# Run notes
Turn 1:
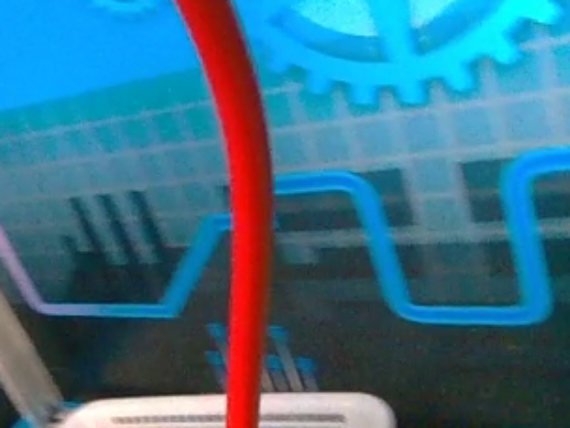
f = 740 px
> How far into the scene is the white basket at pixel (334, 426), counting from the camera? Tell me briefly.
It's roughly 654 mm from the lens.
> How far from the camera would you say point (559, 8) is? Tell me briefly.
Roughly 466 mm from the viewpoint.
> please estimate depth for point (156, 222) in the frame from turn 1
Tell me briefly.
719 mm, roughly.
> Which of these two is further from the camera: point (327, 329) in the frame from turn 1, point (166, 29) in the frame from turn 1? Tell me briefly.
The farther one is point (327, 329) in the frame from turn 1.
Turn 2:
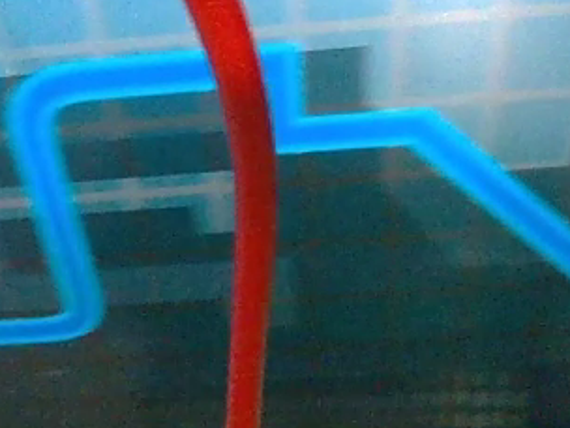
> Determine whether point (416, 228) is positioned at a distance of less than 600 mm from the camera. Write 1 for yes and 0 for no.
1
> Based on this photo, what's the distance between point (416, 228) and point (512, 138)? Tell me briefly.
About 57 mm.
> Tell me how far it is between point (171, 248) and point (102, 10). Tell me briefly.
Best guess: 116 mm.
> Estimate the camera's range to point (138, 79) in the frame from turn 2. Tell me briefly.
It's 283 mm away.
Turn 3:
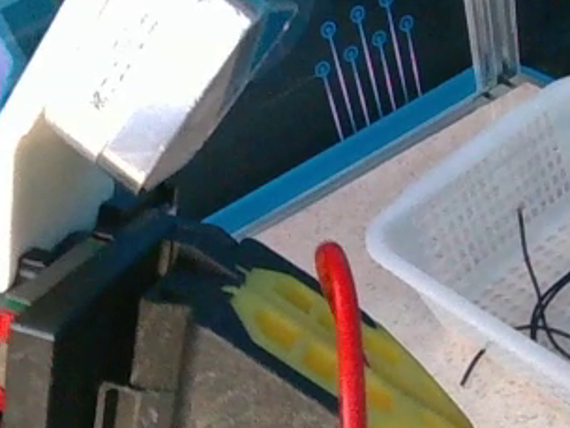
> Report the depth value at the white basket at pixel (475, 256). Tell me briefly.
Estimated at 615 mm.
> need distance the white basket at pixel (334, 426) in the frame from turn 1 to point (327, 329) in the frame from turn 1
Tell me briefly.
Straight line: 91 mm.
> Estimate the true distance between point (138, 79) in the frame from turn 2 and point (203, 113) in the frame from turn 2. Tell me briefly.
Looks like 29 mm.
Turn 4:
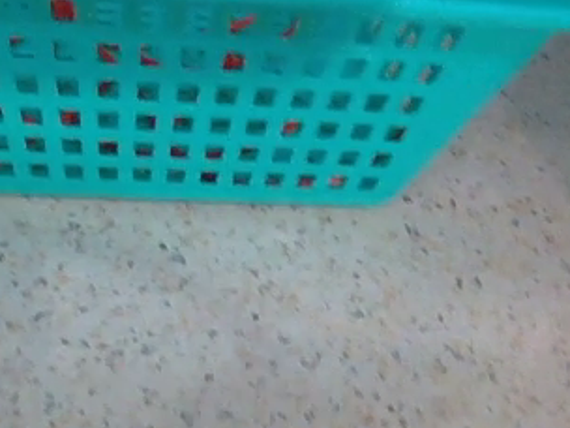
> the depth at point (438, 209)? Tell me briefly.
It's roughly 274 mm from the lens.
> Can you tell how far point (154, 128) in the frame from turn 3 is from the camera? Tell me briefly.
Close to 128 mm.
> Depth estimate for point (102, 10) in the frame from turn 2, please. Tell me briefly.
265 mm, roughly.
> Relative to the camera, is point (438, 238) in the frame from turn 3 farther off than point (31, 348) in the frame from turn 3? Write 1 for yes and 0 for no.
1
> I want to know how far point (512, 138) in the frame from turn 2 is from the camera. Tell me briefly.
307 mm.
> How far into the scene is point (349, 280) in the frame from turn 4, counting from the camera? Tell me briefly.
It's roughly 242 mm from the lens.
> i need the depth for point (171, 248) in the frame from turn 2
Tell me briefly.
The depth is 335 mm.
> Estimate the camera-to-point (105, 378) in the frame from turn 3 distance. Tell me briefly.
The camera is 142 mm from point (105, 378) in the frame from turn 3.
